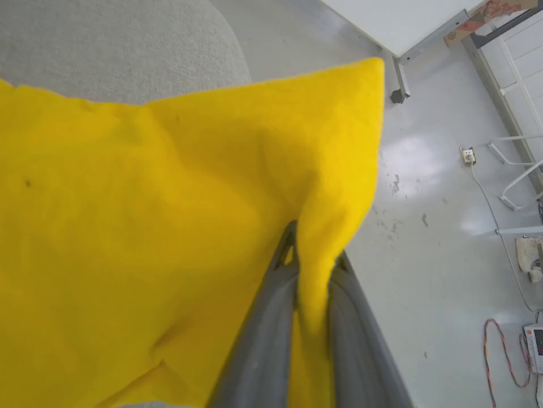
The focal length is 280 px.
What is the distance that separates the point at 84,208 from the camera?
118 millimetres

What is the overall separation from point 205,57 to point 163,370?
25.3 centimetres

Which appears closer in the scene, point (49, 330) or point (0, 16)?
point (49, 330)

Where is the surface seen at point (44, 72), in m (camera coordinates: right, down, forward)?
(-0.137, -0.079, 0.177)

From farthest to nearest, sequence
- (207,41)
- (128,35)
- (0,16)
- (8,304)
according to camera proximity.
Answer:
1. (207,41)
2. (128,35)
3. (0,16)
4. (8,304)

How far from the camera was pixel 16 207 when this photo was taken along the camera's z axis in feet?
0.385

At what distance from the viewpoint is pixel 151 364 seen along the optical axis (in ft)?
0.414

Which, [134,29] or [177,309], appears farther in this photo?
[134,29]

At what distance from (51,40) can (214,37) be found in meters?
0.151

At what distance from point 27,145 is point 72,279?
0.202ft

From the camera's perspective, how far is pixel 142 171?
0.404ft

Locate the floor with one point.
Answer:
[434, 226]

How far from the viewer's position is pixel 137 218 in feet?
0.386

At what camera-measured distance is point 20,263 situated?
0.379ft

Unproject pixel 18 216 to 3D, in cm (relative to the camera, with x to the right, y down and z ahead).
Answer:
(-9.9, 0.5, 11.7)

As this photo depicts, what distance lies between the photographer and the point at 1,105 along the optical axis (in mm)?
137

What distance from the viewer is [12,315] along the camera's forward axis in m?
0.116

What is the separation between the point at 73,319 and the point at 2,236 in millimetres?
43
